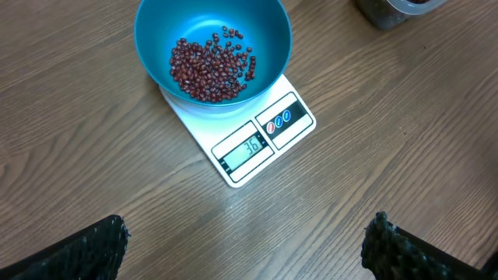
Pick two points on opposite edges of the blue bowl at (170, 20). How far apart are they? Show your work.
True size ≈ 15.8 cm
Edge pixels: (138, 52), (290, 52)
Size in pixels = 290 - 138 = 152 px
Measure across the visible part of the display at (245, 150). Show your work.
True size ≈ 5.1 cm
Edge pixels: (227, 164), (258, 141)
Size in pixels = √((258 - 227)² + (164 - 141)²) = 39 px
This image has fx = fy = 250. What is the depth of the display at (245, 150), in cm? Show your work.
Depth = focal length × true size / size in pixels = 250 × 5.1 / 39 = 32.7 cm
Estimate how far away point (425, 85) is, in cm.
41.1
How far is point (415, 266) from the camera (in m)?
0.069
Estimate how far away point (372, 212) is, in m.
0.356
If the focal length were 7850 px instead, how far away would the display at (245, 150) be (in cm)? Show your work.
Depth = focal length × true size / size in pixels = 7850 × 5.1 / 39 = 1026.5 cm
